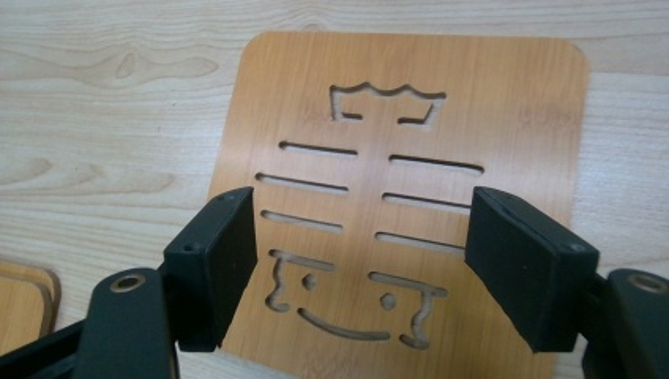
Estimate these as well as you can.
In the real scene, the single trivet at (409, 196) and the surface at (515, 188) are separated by 37 mm, point to point.
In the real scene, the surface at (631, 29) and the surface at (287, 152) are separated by 134 mm, point to point.
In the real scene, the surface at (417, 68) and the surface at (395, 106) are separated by 18 mm, point to point.
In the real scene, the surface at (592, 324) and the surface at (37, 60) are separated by 287 mm, point to point.
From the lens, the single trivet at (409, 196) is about 133 mm away.
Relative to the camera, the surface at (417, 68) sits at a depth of 139 mm.
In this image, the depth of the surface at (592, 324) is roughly 63 mm.
